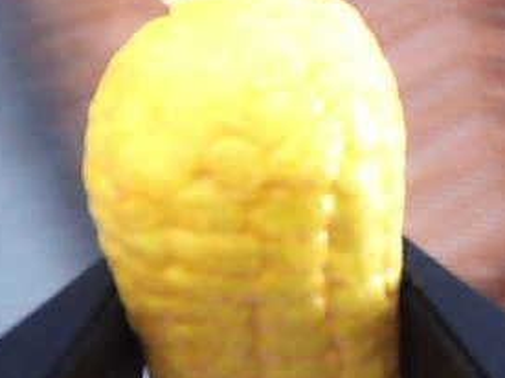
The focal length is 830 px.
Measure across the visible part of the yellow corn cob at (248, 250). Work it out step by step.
Physical size ≈ 3.9 cm
Edges: (108, 259), (400, 241)
Apparent size = √((400 − 108)² + (259 − 241)²) = 293 px
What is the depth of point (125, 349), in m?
0.12
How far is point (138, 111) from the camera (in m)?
0.10
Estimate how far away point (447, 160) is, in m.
0.38
